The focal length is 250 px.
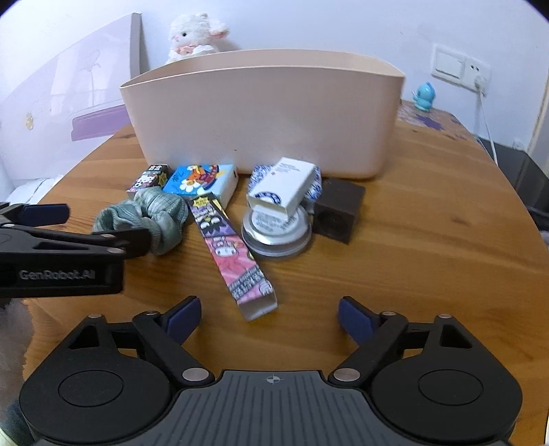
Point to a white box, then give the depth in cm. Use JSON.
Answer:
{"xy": [285, 189], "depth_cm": 18.8}

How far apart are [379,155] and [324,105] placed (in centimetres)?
7.9

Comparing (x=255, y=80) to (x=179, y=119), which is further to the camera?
(x=179, y=119)

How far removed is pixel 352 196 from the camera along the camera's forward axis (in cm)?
18.9

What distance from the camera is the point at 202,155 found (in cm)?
24.1

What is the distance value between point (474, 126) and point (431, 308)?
25.40 inches

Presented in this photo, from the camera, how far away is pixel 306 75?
0.166m

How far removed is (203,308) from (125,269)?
0.082 metres

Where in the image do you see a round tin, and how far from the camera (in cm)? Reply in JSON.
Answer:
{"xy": [278, 233], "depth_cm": 18.0}

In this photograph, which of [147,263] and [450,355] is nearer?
[450,355]

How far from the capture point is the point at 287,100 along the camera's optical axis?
0.185 m

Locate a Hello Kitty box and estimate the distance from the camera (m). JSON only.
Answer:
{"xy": [149, 178], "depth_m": 0.234}

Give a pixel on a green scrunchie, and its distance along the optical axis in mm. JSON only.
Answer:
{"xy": [151, 214], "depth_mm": 196}

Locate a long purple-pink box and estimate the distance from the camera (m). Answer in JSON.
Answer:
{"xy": [233, 254], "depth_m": 0.164}

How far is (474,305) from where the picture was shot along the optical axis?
0.489ft

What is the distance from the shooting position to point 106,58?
19.74 inches

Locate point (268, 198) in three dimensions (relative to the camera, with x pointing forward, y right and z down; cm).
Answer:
(18.2, -0.2, -3.1)

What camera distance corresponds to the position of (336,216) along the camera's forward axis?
184 millimetres

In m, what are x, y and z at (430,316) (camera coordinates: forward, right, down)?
(0.149, 0.111, 0.052)

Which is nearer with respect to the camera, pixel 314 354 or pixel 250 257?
pixel 314 354

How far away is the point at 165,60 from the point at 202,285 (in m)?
0.720

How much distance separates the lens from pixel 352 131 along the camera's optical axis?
0.202m

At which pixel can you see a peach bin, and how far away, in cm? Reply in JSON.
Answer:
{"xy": [264, 117], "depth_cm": 20.0}
